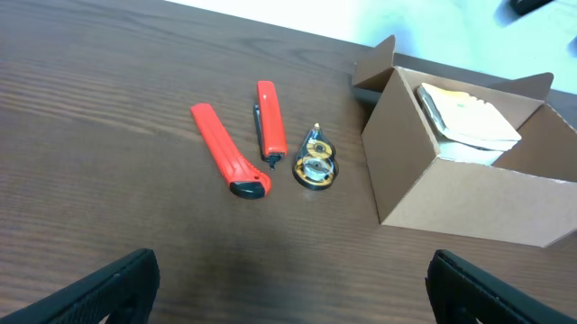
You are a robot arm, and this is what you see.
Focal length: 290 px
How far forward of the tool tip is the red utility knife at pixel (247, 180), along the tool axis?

162 millimeters

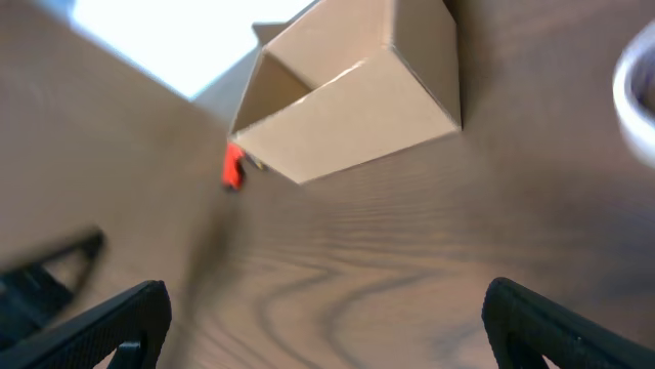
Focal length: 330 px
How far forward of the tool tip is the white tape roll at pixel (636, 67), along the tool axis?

112 millimeters

